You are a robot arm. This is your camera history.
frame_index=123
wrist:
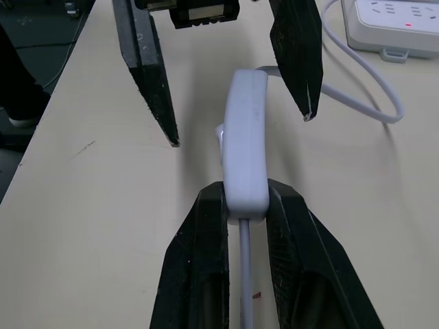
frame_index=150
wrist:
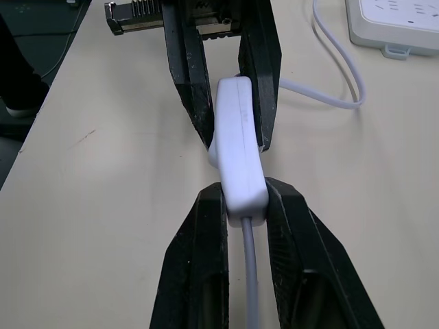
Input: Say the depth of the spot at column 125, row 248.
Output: 15.9 cm
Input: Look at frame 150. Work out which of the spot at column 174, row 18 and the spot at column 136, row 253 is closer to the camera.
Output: the spot at column 174, row 18
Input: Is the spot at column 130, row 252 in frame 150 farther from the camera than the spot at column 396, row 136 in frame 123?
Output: no
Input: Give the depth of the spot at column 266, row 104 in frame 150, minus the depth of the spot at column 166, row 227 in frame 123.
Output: -6.1 cm
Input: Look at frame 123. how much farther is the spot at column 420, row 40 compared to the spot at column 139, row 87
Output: 15.6 cm
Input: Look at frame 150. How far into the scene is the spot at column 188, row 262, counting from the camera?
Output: 6.3 cm
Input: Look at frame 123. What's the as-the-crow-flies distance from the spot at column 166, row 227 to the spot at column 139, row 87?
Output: 9.6 cm
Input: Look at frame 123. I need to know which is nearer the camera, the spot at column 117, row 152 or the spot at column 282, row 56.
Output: the spot at column 282, row 56
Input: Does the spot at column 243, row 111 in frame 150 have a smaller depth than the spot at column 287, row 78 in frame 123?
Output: yes
